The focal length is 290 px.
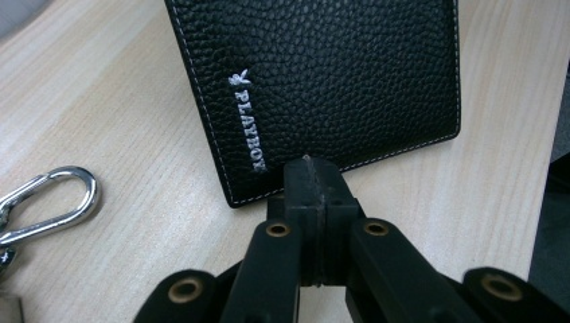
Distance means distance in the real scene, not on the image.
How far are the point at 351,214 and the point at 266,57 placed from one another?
0.06 metres

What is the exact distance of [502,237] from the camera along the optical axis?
0.11 meters

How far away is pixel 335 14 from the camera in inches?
3.97

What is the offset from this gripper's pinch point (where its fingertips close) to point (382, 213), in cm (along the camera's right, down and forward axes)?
(2.8, 1.3, 0.0)

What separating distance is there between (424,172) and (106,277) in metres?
0.13

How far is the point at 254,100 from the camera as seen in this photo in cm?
10.1

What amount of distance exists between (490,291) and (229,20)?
97mm

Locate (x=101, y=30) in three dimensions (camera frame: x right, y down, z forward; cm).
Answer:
(-8.3, -5.9, 13.0)

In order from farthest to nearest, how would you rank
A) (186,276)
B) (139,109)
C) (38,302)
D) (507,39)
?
1. (507,39)
2. (139,109)
3. (38,302)
4. (186,276)

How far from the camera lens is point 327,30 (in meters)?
0.10

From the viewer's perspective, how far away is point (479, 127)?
129 mm

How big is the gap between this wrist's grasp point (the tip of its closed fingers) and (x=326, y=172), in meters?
0.03

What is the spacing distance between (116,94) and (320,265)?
107mm

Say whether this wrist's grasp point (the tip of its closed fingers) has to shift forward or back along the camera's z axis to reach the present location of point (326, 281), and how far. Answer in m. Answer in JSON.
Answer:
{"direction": "back", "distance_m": 0.039}

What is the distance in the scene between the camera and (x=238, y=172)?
0.342ft

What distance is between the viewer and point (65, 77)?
12.2 centimetres

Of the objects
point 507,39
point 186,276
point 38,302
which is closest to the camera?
point 186,276

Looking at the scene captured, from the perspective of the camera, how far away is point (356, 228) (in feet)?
0.21

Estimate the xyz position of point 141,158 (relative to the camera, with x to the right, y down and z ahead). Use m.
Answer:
(-0.056, -0.001, 0.113)

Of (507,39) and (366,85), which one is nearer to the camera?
(366,85)

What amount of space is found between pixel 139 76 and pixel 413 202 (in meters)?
0.13

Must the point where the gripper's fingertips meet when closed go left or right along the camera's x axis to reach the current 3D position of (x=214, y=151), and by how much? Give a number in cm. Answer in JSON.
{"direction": "left", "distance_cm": 3.4}

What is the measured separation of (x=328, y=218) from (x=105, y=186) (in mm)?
88

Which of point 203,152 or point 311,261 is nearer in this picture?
point 311,261

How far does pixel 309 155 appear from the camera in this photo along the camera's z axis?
0.336ft

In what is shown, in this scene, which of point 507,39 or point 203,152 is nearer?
point 203,152

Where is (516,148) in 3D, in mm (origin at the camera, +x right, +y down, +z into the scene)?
(102, -6, 127)
